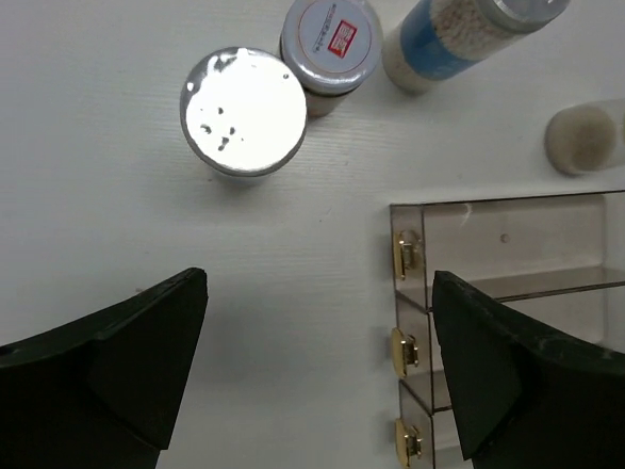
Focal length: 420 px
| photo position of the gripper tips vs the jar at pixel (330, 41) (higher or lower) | Lower. |
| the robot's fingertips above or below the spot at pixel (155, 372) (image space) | Above. |
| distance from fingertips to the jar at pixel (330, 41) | 0.16 m. |
